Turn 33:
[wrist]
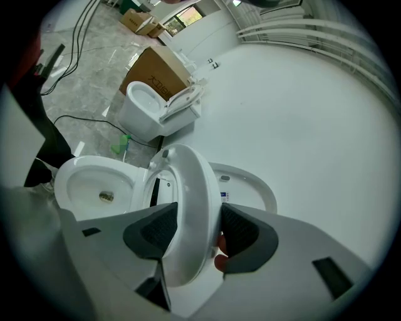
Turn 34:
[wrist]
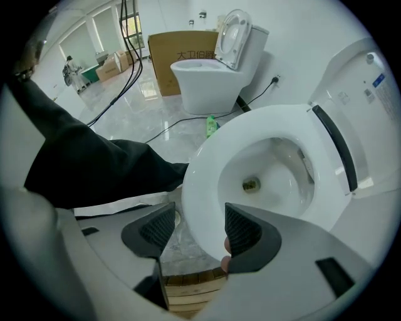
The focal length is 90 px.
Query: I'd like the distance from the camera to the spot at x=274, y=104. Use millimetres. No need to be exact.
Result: About 517 mm.
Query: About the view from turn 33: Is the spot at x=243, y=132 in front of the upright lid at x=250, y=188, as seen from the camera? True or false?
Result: false
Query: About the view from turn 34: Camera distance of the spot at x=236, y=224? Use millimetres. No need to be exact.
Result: The camera is 69 mm from the spot at x=236, y=224.
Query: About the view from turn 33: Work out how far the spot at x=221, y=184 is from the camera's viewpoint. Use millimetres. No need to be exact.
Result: I'd estimate 405 mm.
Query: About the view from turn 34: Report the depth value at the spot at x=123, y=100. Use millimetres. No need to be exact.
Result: About 973 mm.
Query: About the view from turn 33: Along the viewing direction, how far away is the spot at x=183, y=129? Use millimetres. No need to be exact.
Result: The depth is 1015 mm.
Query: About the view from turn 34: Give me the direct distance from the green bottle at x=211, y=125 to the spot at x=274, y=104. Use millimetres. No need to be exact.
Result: About 508 mm.
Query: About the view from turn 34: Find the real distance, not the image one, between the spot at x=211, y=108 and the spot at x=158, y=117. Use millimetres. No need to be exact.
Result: roughly 503 mm
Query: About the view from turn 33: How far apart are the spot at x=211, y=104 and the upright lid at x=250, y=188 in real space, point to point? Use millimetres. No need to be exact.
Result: Somewhere around 919 mm.
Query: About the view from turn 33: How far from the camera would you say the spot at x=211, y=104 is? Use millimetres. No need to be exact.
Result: That's 932 mm.
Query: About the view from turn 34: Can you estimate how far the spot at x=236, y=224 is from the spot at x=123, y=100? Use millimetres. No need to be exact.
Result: I'd say 1649 mm.
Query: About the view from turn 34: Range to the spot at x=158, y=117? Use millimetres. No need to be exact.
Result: Approximately 826 mm.
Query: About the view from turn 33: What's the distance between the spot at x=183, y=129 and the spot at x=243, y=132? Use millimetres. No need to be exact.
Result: They're about 665 mm apart.
